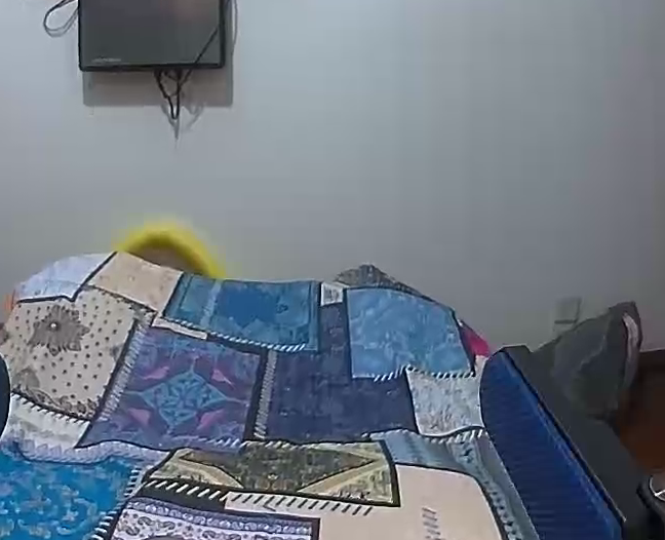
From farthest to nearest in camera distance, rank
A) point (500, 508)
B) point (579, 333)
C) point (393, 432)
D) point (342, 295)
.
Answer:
point (579, 333) > point (342, 295) > point (393, 432) > point (500, 508)

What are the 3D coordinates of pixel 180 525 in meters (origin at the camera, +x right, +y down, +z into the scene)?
(-0.123, 0.223, 0.506)

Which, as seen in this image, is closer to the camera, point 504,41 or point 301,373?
point 301,373

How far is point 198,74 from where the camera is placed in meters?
1.585

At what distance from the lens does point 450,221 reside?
1.761 metres

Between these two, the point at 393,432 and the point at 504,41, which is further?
the point at 504,41

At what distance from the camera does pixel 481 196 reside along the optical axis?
1745 millimetres

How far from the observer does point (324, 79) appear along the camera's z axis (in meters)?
1.614

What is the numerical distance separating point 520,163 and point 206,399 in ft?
4.050

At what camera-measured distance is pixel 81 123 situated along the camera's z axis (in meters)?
1.600

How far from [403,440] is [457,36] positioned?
1.215m

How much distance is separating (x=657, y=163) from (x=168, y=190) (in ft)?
4.786

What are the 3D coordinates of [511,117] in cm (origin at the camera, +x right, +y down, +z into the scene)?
(50.6, -40.7, 168.1)

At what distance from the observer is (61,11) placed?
4.929 feet

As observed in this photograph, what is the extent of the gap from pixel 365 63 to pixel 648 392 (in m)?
1.365

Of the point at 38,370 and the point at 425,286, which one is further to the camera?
the point at 425,286

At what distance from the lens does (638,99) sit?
1691mm

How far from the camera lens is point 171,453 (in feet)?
2.229

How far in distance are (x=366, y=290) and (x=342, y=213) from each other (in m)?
0.684

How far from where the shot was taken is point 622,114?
1.701 metres

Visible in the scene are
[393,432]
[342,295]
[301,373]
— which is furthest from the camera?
[342,295]

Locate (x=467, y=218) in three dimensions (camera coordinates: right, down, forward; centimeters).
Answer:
(38.2, -13.9, 176.2)

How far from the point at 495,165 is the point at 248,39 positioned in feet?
2.485
